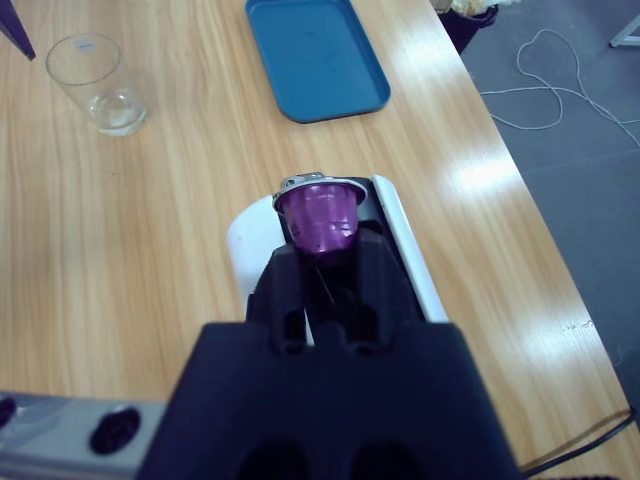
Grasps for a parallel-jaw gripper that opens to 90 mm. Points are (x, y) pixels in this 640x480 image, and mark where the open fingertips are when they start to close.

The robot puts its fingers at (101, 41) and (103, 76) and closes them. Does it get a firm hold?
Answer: Yes

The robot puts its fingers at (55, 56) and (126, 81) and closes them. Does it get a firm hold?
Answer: No

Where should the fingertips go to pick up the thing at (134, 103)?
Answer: [[47, 83], [129, 54]]

